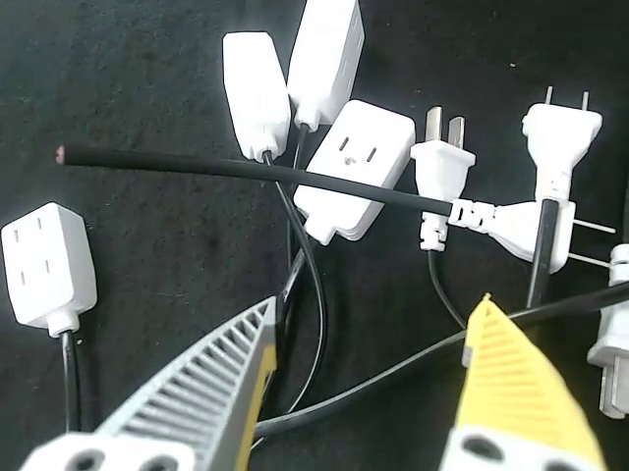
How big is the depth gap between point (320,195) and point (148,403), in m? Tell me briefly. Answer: I'd say 0.082 m.
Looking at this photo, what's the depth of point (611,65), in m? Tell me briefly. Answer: The camera is 0.172 m from point (611,65).
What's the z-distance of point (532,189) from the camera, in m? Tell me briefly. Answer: That's 0.165 m.
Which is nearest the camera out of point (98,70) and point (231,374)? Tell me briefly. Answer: Point (231,374) is closest.
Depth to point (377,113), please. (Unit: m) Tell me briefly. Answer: Estimated at 0.170 m.
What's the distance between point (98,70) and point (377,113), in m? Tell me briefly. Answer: Approximately 0.159 m.
